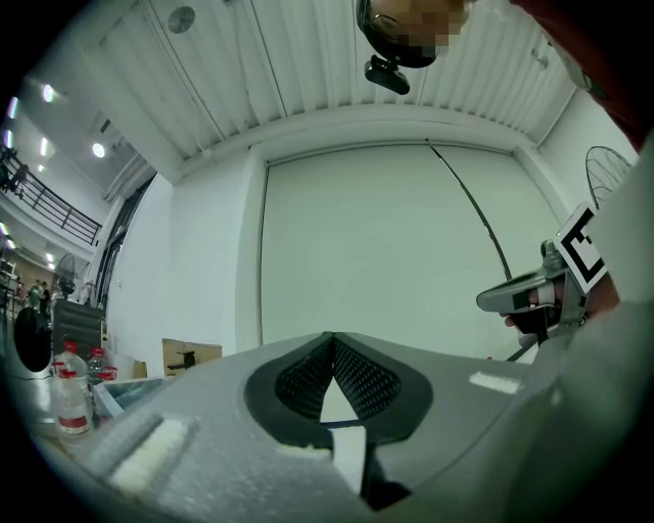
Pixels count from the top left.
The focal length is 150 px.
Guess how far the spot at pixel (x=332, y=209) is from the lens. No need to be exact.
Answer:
104 centimetres
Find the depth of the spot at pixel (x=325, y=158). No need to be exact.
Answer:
125 centimetres
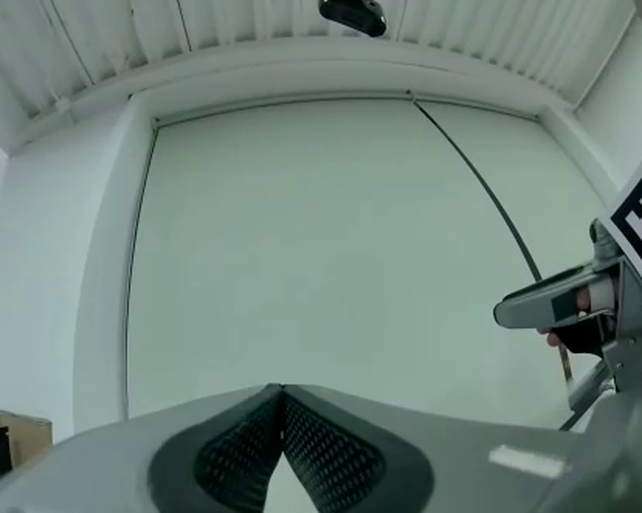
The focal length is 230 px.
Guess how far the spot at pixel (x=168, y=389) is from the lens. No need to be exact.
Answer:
54 centimetres
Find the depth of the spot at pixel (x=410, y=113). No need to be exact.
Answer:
137 centimetres
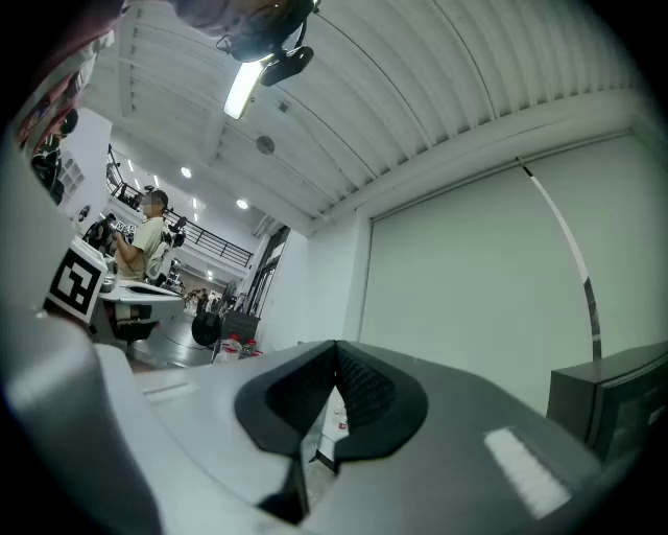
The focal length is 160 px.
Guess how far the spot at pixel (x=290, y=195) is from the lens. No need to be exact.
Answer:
219 centimetres
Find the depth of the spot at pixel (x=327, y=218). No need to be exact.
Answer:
213 centimetres
